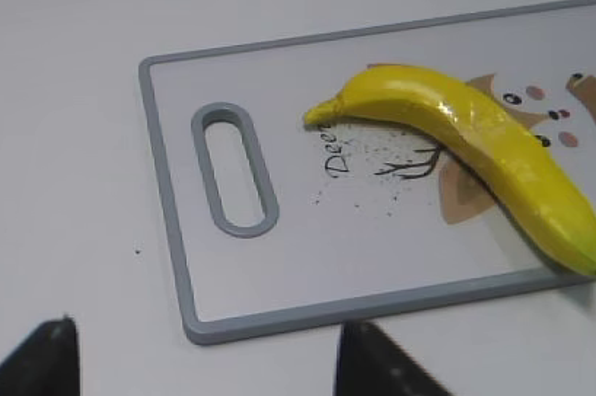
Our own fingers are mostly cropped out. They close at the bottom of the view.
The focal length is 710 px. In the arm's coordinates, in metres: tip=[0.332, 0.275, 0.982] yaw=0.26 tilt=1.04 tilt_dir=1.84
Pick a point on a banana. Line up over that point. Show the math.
Banana: at (426, 99)
Going straight down, the gripper lands: below the image
Error right in the image ≈ 0.134 m
Error up in the image ≈ 0.265 m
Image right, in the arm's axes = (cos(yaw), sin(yaw)) = (cos(0.26), sin(0.26)) = (0.966, 0.257)
Image up, in the arm's axes = (-sin(yaw), cos(yaw)) = (-0.257, 0.966)
Move = error right × image right + error up × image up = 0.134 × (0.966, 0.257) + 0.265 × (-0.257, 0.966) = (0.061, 0.290) m
Goal = tip + move = (0.332, 0.275) + (0.061, 0.290) = (0.393, 0.565) m
Distance to move = √(0.061² + 0.290²) = 0.296 m
Lined up before moving (within 0.02 m)? 0.296 ≥ 0.02, so no
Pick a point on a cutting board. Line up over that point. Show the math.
Cutting board: at (367, 226)
Going straight down, the gripper lands: below the image
Error right in the image ≈ 0.092 m
Error up in the image ≈ 0.190 m
Image right, in the arm's axes = (cos(yaw), sin(yaw)) = (cos(0.26), sin(0.26)) = (0.966, 0.257)
Image up, in the arm's axes = (-sin(yaw), cos(yaw)) = (-0.257, 0.966)
Move = error right × image right + error up × image up = 0.092 × (0.966, 0.257) + 0.190 × (-0.257, 0.966) = (0.040, 0.207) m
Goal = tip + move = (0.332, 0.275) + (0.040, 0.207) = (0.372, 0.482) m
Distance to move = √(0.040² + 0.207²) = 0.211 m
Lined up before moving (within 0.02 m)? 0.211 ≥ 0.02, so no
